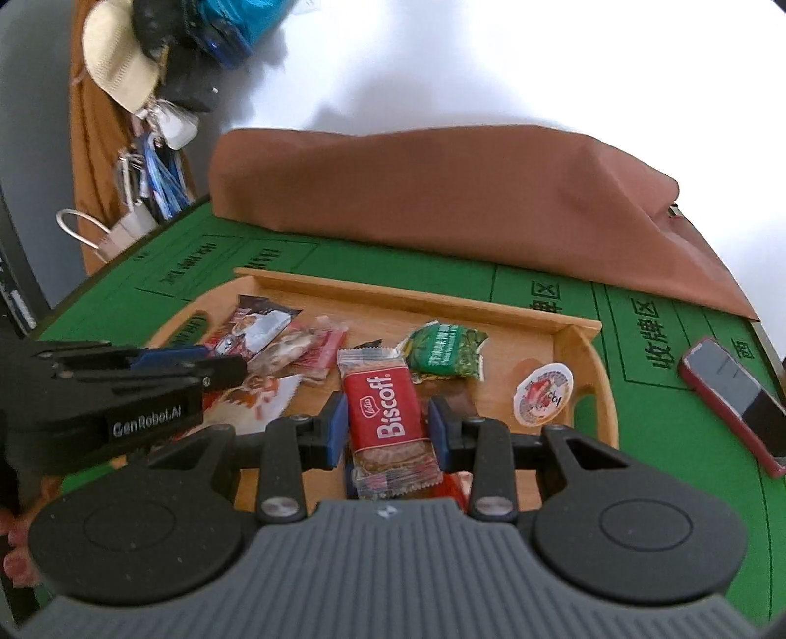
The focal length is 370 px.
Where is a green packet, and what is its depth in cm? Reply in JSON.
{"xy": [437, 349], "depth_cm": 27.5}
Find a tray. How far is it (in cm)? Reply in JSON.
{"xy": [386, 313], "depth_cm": 34.4}
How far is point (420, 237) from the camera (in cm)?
44.4
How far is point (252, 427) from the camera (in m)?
0.21
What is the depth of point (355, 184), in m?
0.47
